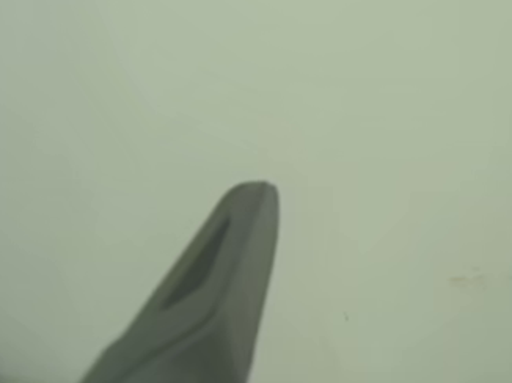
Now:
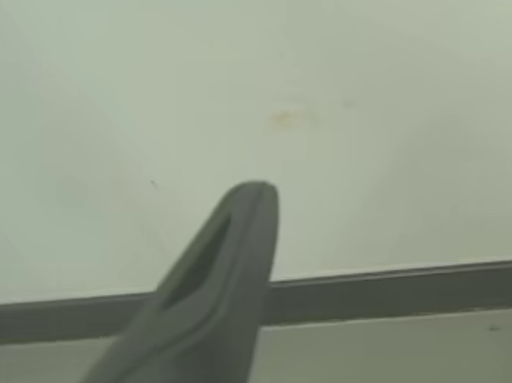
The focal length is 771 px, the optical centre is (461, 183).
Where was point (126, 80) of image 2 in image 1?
[354, 242]
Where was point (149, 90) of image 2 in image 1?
[369, 251]
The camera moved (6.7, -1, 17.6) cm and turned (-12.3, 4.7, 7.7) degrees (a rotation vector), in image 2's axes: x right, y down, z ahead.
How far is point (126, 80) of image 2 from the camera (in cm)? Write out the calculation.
Same point in image 1: (354, 242)
Lens distortion: small
With the camera's turn undone = (354, 242) rotated by (12.3, -4.7, -7.7) degrees = (286, 94)
Disparity in x = 286 - 126 = 160 px
Pixels from centre = 286 - 461 = -175 px
Depth = (focal length * move right - pixels from centre * move ahead) / disparity = (771 * 6.7 - (-175) * 17.6) / 160 = (5165.7 - (-3080)) / 160 = 8245.7 / 160 = 51.5 cm
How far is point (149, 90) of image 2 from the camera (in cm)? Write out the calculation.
Same point in image 1: (369, 251)
Lens distortion: small
With the camera's turn undone = (369, 251) rotated by (12.3, -4.7, -7.7) degrees = (303, 101)
Disparity in x = 303 - 149 = 154 px
Pixels from centre = 303 - 461 = -158 px
Depth = (focal length * move right - pixels from centre * move ahead) / disparity = (771 * 6.7 - (-158) * 17.6) / 154 = (5165.7 - (-2780.8)) / 154 = 7946.5 / 154 = 51.6 cm
